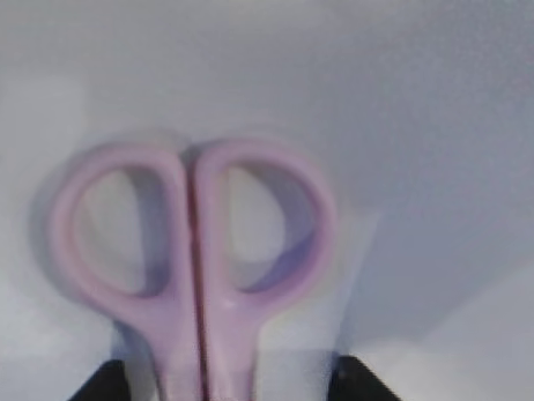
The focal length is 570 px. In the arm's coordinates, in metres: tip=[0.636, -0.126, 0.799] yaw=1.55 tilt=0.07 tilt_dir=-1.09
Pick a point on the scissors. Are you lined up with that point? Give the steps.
Scissors: at (202, 295)
Where the gripper would land: (225, 374)
Error right in the picture ≈ -0.004 m
Error up in the picture ≈ 0.021 m
Picture right, in the arm's axes = (cos(yaw), sin(yaw)) = (cos(1.55), sin(1.55)) = (0.021, 1.000)
Picture up, in the arm's axes = (-sin(yaw), cos(yaw)) = (-1.000, 0.021)
Move = error right × picture right + error up × picture up = -0.004 × (0.021, 1.000) + 0.021 × (-1.000, 0.021) = (-0.021, -0.004) m
Target = tip + move = (0.636, -0.126) + (-0.021, -0.004) = (0.615, -0.130) m
Length of the move = √((-0.021)² + (-0.004)²) = 0.021 m
Lined up (within 0.02 m)? 0.021 ≥ 0.02, so no
